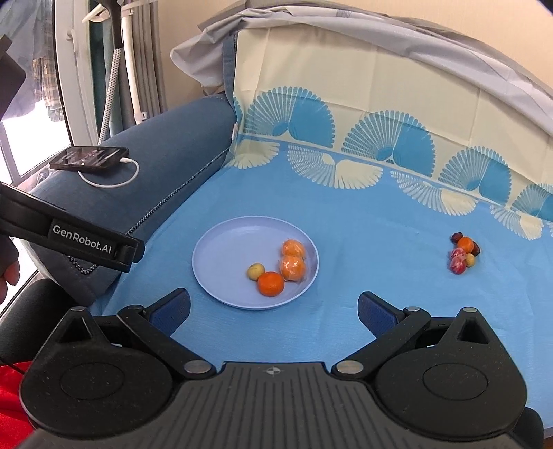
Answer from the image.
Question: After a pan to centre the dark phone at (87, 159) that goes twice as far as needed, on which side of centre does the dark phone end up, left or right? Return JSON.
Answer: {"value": "right"}

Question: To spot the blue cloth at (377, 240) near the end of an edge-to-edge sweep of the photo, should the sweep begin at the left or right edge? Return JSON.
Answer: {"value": "left"}

